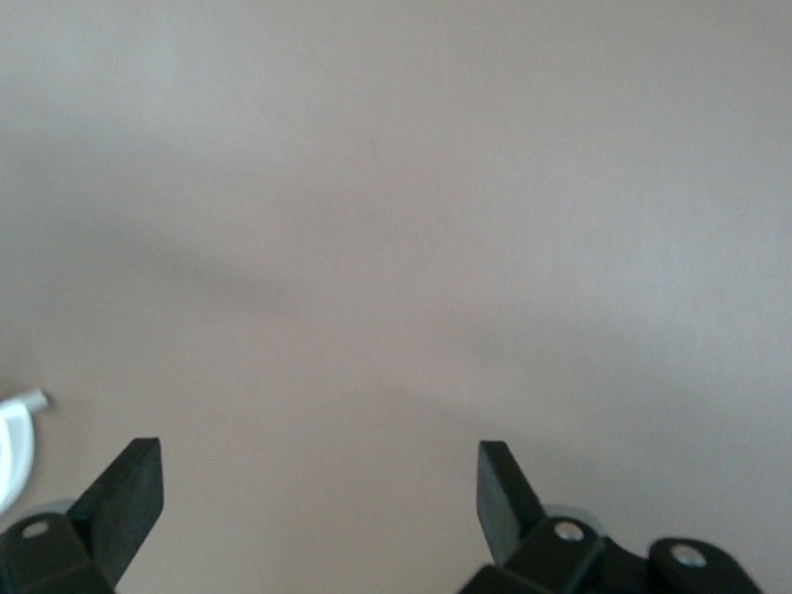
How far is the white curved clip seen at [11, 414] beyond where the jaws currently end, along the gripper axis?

21.6 cm or so.

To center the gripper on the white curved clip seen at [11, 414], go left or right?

For the white curved clip seen at [11, 414], it's left.

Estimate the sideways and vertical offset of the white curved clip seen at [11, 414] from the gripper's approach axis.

The in-plane displacement from the gripper axis to the white curved clip seen at [11, 414] amounts to 23.7 cm left and 6.3 cm down.

